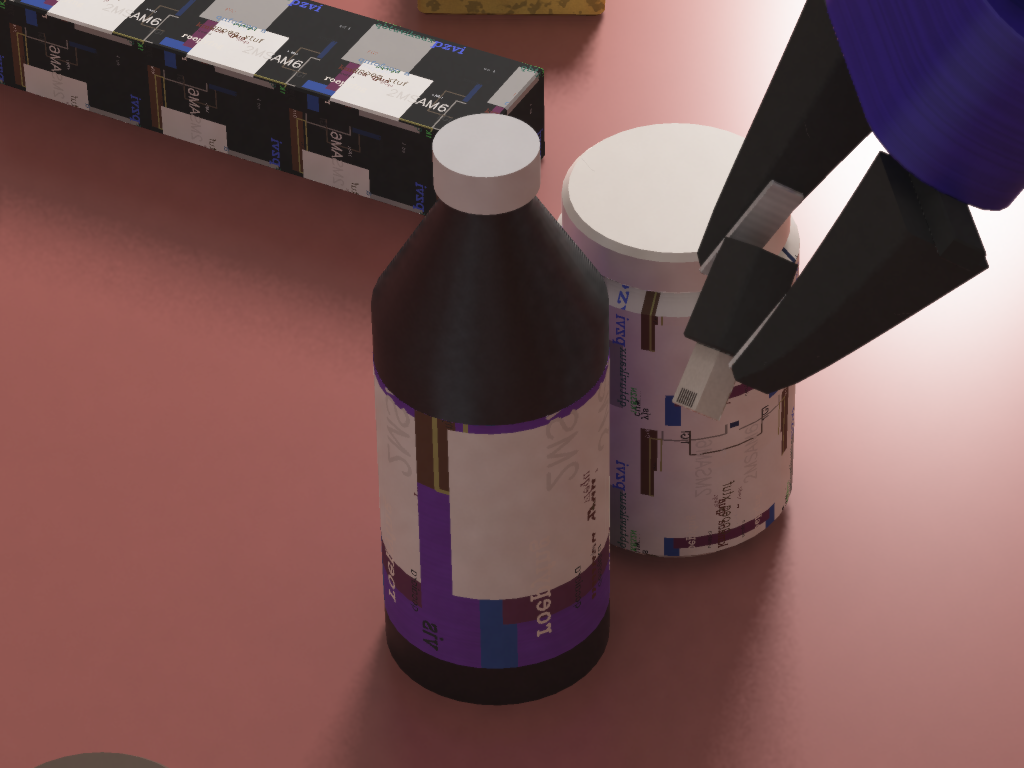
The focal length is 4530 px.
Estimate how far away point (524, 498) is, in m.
1.299
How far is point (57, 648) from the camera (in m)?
1.371
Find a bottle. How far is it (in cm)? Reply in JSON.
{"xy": [493, 431], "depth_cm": 128.1}
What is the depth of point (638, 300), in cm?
133.3
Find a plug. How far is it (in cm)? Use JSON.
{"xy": [729, 320], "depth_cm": 102.6}
